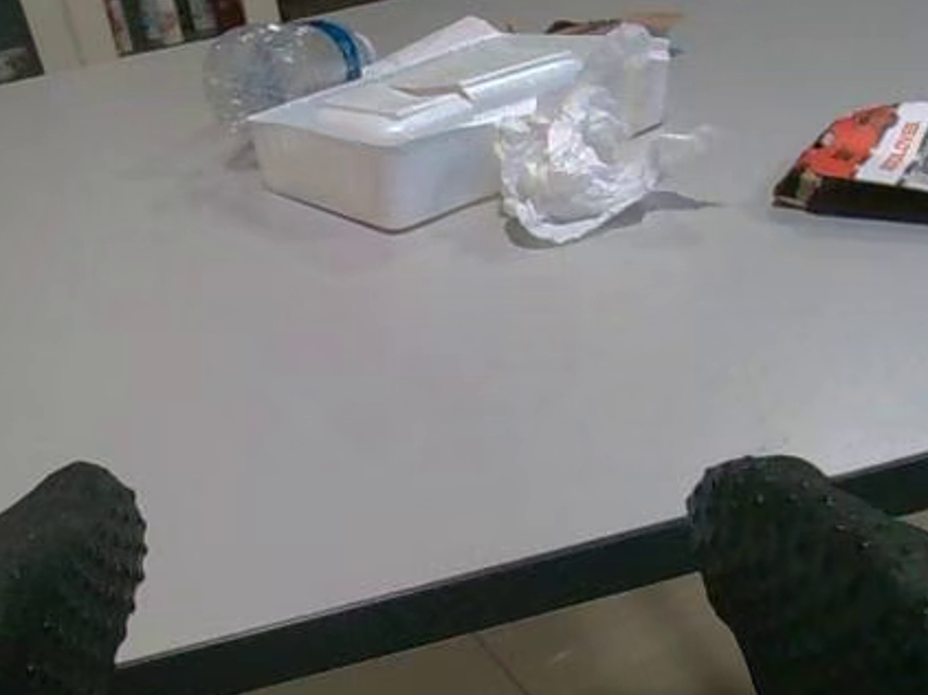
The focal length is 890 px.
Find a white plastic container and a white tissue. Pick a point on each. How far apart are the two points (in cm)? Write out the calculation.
White plastic container: at (390, 150), depth ≈ 32.9 cm
White tissue: at (575, 168), depth ≈ 31.9 cm
Offset across the image ≈ 6.7 cm
Depth offset = 32.9 - 31.9 = 1.0 cm
Distance = √(offset across the image² + depth offset²) = √(6.7² + 1.0²) = 6.8 cm
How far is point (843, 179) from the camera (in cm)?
29.6
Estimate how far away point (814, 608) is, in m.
0.079
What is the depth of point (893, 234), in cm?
27.9
